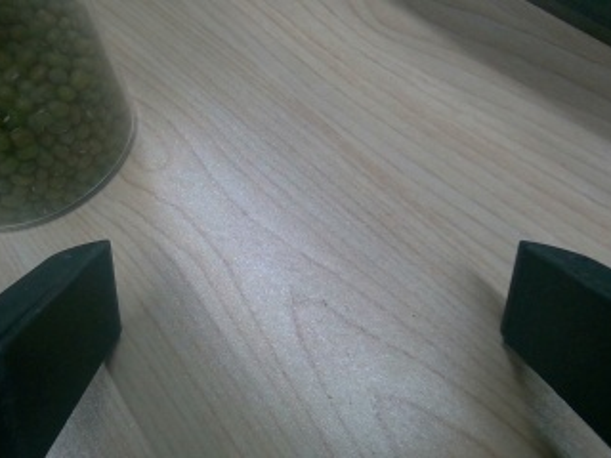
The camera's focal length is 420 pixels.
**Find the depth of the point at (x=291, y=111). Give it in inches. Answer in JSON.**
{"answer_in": 5.2}

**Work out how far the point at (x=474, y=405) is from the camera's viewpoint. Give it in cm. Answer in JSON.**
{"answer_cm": 9.5}

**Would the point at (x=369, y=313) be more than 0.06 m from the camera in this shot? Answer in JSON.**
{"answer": true}

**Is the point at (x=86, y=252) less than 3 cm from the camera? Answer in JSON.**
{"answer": false}

